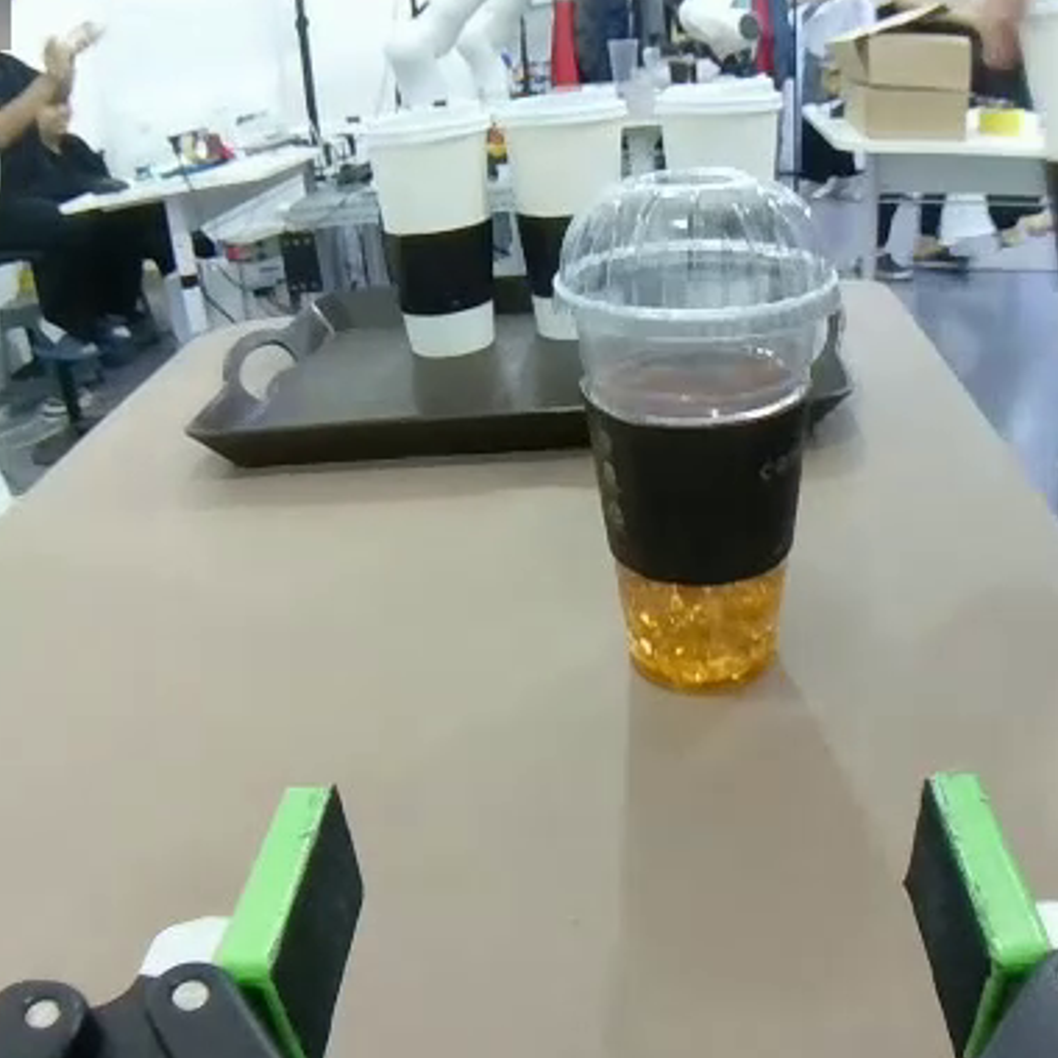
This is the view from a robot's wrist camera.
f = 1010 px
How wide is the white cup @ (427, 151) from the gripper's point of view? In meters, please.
0.072 m
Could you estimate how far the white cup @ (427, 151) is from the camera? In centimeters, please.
61.3 cm
